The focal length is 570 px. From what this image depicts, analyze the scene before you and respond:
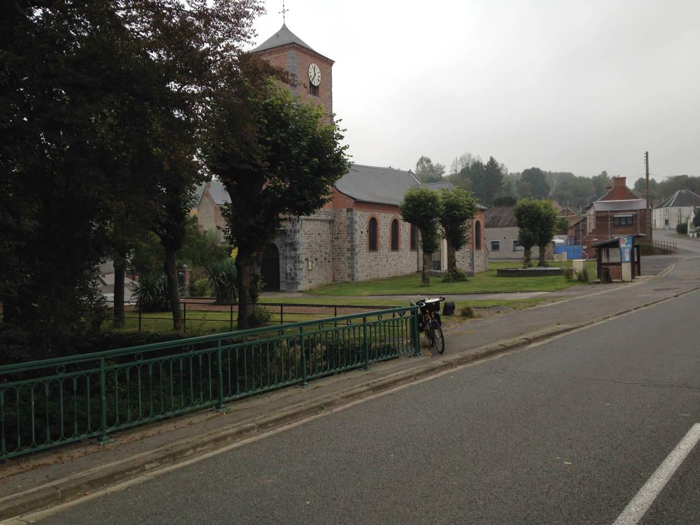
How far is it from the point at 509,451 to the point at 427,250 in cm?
3011

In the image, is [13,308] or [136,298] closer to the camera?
[13,308]

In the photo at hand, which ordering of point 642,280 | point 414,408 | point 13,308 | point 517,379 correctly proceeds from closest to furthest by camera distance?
1. point 414,408
2. point 517,379
3. point 13,308
4. point 642,280

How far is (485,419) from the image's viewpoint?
6.32 metres

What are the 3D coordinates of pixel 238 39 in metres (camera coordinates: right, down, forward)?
(-2.09, -4.18, 10.64)

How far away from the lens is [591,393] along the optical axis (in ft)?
24.2

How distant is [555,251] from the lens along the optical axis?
226 ft

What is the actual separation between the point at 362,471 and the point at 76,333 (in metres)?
7.96

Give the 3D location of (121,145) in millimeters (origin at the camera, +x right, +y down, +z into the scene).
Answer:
(-3907, -1998, 9727)

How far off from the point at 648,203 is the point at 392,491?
68.4 metres

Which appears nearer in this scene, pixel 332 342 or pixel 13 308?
pixel 332 342

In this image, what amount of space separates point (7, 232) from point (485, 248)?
155 ft

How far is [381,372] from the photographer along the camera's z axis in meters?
9.15

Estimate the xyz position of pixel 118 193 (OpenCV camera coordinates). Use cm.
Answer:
(-405, -120, 994)

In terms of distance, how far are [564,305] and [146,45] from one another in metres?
15.3

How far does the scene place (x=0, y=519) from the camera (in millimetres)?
4242

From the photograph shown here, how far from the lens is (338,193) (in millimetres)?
40156

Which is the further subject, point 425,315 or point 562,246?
point 562,246

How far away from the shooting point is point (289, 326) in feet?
25.8

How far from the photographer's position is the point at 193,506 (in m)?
4.32

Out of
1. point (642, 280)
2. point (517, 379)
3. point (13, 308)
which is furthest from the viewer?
point (642, 280)

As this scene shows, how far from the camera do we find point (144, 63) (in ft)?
29.3

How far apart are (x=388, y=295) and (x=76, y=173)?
21488mm
